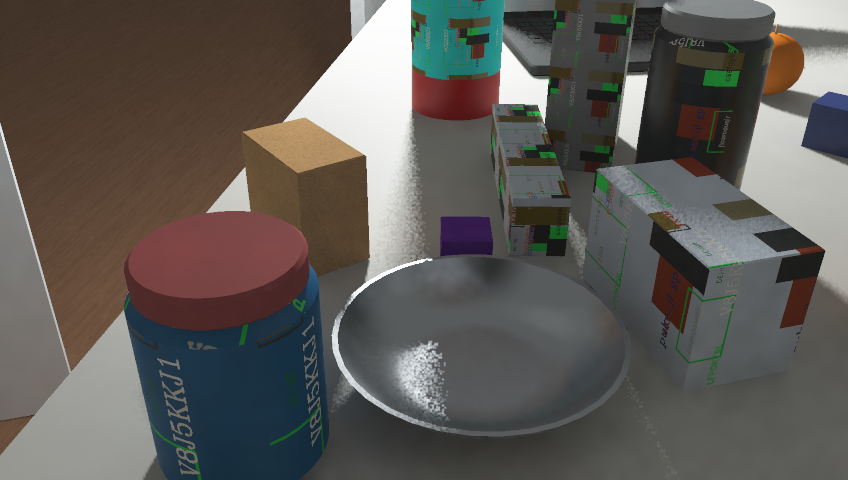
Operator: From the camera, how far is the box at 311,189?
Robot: 47.4 cm.
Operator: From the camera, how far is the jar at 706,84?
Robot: 49.7 cm.
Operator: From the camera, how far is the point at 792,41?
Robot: 78.4 cm.
